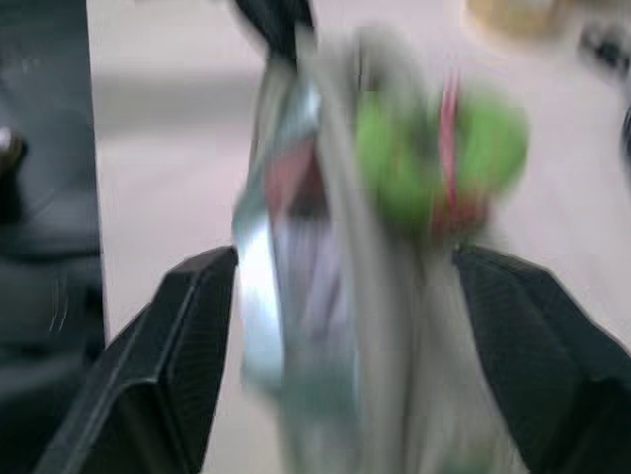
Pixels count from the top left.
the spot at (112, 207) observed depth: 30.4 centimetres.
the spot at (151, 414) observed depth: 6.0 centimetres.
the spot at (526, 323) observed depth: 7.1 centimetres.
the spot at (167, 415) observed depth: 6.1 centimetres.
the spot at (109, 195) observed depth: 31.0 centimetres.
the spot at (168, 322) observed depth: 6.6 centimetres.
